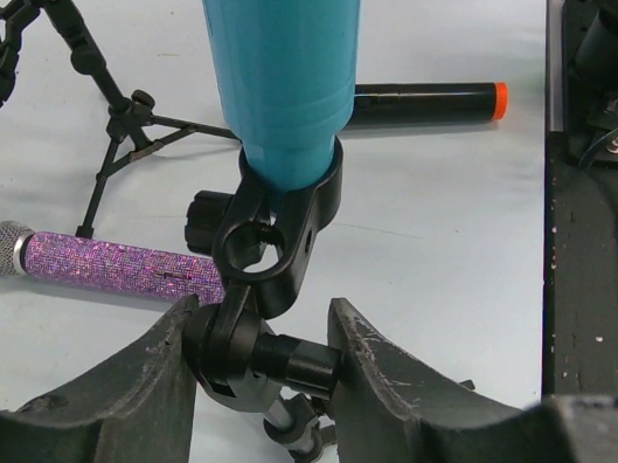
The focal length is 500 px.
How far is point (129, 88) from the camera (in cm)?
54.6
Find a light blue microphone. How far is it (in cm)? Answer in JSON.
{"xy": [282, 7], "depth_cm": 9.4}
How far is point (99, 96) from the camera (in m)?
0.55
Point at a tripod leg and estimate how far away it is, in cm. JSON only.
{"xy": [85, 232], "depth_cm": 45.6}
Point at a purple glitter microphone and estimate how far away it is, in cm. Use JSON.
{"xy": [61, 258], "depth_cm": 41.8}
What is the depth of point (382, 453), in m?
0.07
